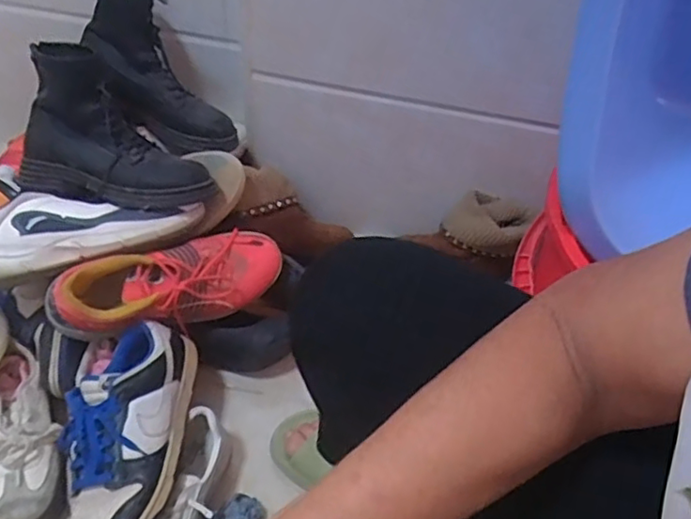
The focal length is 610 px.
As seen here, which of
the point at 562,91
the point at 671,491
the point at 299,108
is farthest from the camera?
the point at 299,108

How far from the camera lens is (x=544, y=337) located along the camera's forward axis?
0.31 metres

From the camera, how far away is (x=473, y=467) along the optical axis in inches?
11.23

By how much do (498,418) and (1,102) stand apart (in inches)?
42.81

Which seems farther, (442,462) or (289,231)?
(289,231)

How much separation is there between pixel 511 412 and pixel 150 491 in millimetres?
477

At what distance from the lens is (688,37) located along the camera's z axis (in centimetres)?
75.4

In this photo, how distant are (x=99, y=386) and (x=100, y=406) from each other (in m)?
0.03

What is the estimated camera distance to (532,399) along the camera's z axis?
0.30 metres

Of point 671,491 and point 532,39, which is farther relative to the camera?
point 532,39

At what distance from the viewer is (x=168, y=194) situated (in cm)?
77.8

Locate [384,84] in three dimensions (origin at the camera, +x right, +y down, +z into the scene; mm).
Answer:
(55, -247, 846)

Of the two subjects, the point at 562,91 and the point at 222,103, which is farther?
the point at 222,103

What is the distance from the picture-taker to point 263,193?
35.81 inches

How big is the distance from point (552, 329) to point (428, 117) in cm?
61.2

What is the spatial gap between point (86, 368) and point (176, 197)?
25.3 centimetres

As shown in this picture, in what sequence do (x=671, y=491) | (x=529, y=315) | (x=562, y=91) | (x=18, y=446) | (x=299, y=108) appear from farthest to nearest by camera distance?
(x=299, y=108)
(x=562, y=91)
(x=18, y=446)
(x=529, y=315)
(x=671, y=491)

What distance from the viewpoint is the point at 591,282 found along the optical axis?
1.016 feet

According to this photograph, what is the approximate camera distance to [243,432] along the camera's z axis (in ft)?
2.71

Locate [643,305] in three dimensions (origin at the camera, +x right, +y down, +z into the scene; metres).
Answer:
(0.135, 0.020, 0.268)

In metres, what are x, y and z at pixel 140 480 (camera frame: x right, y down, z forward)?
(-0.211, 0.228, 0.643)

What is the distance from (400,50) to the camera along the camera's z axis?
824mm

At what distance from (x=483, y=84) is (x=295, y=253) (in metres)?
0.38
